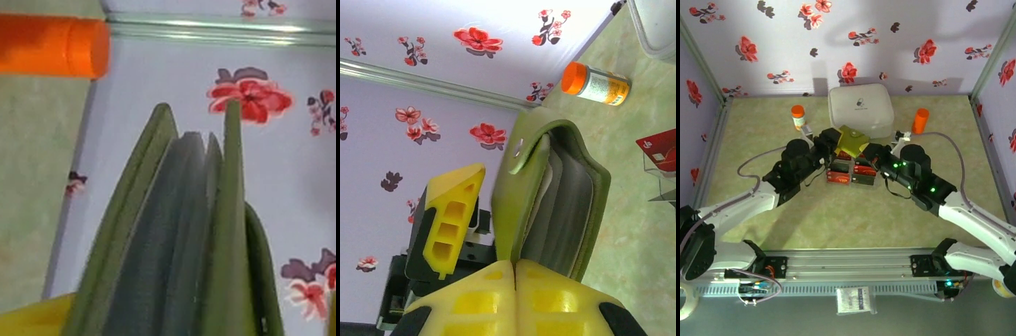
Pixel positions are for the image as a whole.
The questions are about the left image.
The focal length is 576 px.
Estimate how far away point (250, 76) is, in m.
0.837
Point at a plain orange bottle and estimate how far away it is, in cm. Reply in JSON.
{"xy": [38, 46], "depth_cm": 47.7}
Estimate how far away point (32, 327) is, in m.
0.075
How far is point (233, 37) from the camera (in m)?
0.855
